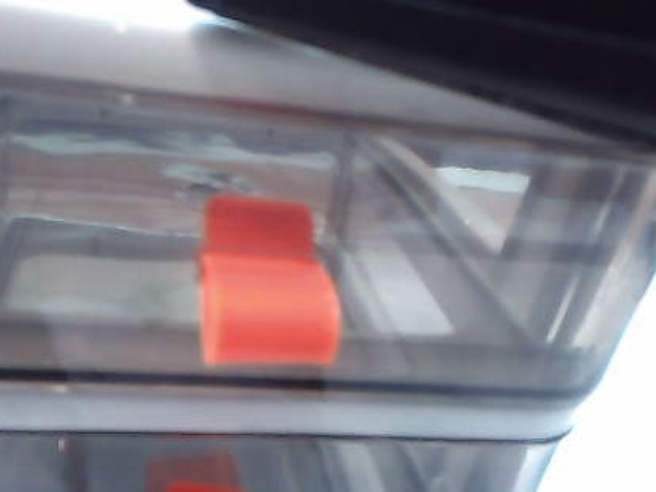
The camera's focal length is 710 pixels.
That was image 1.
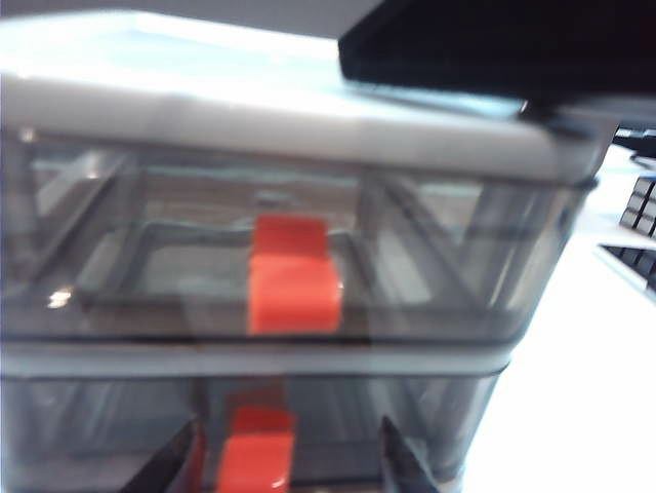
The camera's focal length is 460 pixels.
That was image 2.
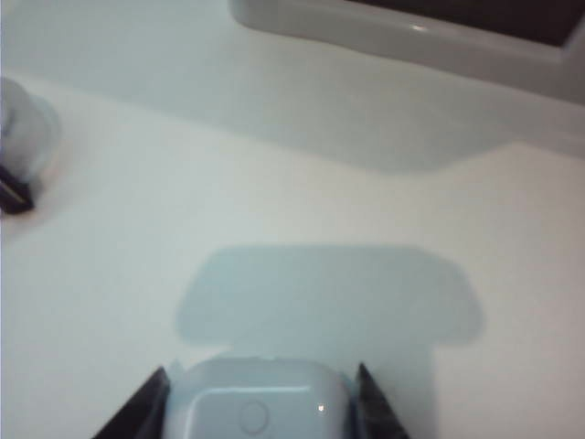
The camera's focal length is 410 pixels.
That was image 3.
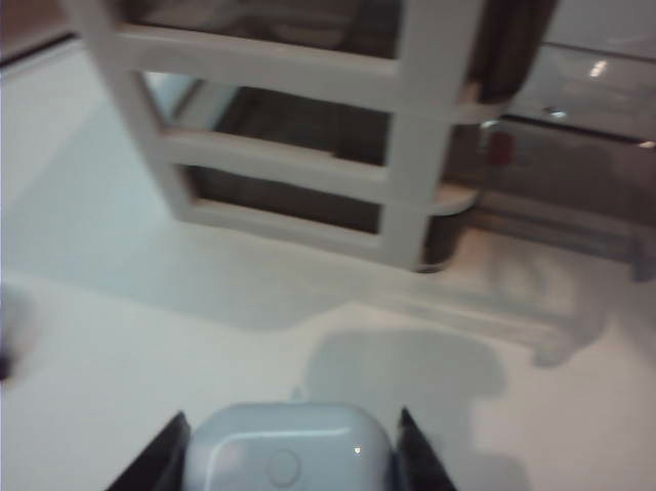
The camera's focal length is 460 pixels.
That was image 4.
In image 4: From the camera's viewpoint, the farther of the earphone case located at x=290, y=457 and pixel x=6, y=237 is pixel x=6, y=237.
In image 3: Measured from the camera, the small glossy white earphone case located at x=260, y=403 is 0.083 m away.
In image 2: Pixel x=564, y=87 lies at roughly 0.087 m from the camera.
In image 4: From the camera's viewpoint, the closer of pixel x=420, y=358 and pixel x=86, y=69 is pixel x=420, y=358.
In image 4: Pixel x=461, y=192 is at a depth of 0.188 m.
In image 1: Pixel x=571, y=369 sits 0.119 m from the camera.
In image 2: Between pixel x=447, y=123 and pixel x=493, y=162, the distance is 0.013 m.
